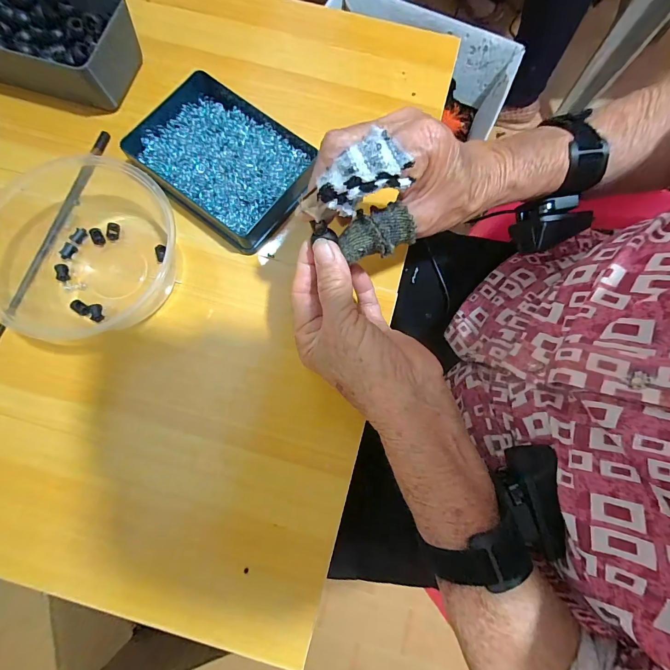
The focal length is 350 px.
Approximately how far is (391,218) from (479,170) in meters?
0.067

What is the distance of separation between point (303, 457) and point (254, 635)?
0.126 m

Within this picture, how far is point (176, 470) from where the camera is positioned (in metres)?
0.278

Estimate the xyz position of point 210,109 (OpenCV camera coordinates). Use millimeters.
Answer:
(-116, -211, 325)

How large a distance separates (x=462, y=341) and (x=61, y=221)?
0.387m

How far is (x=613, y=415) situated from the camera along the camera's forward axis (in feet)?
0.619

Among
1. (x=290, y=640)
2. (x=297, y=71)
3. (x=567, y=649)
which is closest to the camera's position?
(x=567, y=649)

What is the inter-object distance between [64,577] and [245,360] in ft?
0.667

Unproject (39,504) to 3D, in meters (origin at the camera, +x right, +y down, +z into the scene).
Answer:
(-0.229, 0.131, 0.270)

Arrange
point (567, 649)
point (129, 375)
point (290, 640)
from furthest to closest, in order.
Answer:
point (129, 375) > point (290, 640) > point (567, 649)

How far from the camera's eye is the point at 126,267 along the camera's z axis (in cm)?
31.3

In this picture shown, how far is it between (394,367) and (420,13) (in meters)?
0.823

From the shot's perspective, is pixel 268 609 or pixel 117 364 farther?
pixel 117 364

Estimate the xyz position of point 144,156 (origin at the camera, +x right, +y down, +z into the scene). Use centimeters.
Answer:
(-17.1, -16.1, 31.3)

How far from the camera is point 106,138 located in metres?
0.336

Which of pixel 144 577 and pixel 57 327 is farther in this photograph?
pixel 57 327

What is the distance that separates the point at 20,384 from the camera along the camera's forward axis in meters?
0.288

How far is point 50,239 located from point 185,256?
124mm

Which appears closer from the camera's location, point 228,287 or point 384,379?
point 384,379

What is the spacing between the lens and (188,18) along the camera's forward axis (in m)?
0.371

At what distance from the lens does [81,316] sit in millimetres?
299

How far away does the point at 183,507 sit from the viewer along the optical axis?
0.887 feet

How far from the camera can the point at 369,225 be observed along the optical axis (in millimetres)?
218
